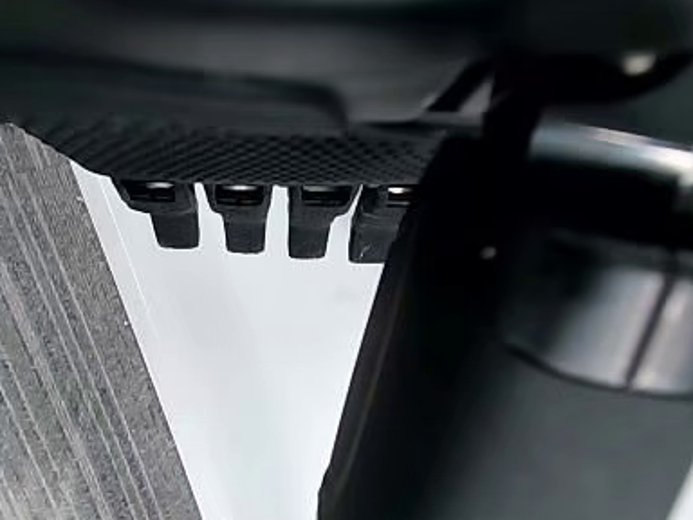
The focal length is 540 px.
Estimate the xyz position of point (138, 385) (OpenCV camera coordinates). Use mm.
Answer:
(-245, 147, 603)

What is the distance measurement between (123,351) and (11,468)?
171 millimetres

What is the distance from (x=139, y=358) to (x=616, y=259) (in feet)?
2.08

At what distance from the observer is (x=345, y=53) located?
0.05 meters

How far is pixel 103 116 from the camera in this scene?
60mm

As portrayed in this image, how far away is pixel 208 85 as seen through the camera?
52mm

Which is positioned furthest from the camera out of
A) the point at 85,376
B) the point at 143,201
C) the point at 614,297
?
the point at 85,376

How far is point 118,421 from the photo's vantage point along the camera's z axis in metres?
0.59

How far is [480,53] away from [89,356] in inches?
24.27

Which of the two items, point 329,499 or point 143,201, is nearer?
point 329,499

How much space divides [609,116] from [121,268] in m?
0.57

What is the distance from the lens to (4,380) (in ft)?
1.72

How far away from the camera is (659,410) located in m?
0.04

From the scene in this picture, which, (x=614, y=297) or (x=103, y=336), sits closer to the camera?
(x=614, y=297)

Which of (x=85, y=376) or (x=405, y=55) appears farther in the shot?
(x=85, y=376)

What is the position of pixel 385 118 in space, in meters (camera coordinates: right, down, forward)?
(0.004, -0.014, 0.060)

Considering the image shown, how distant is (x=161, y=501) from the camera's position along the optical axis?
60.4 cm

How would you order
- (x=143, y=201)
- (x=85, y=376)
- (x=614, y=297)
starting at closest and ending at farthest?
(x=614, y=297) < (x=143, y=201) < (x=85, y=376)

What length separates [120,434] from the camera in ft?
1.92

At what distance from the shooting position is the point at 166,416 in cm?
60.4

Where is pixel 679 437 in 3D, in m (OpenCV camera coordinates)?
(0.025, 0.014, 0.042)

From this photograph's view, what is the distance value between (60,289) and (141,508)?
0.27 metres
